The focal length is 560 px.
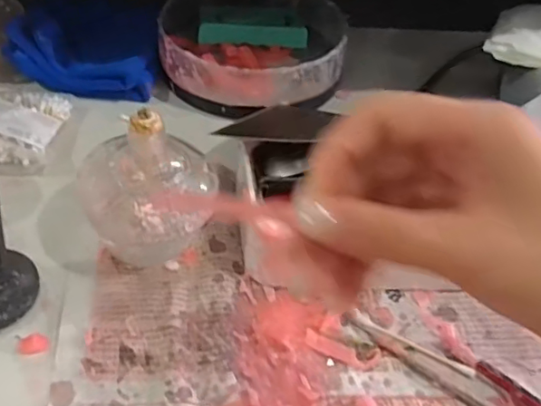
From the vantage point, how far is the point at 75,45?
21.12 inches

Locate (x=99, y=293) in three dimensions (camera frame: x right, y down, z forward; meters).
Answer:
(-0.115, 0.057, 0.363)

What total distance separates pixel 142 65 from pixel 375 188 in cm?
34.5

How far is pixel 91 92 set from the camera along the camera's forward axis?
19.21 inches

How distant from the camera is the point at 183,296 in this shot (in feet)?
1.212

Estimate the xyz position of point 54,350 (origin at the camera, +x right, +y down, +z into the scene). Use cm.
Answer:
(-13.1, 8.6, 33.2)

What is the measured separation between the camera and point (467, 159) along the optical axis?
0.678ft

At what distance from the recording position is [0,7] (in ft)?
1.573

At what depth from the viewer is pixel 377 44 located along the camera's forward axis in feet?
2.170

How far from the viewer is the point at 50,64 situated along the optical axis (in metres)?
0.479

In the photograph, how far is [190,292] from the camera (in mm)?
373

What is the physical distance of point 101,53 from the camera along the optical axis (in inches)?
21.50

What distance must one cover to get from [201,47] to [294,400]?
350 mm

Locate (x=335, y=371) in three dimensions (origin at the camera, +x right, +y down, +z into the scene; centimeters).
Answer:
(3.4, 9.5, 35.7)

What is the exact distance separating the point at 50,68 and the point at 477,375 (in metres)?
0.406

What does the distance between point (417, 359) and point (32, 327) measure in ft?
0.765
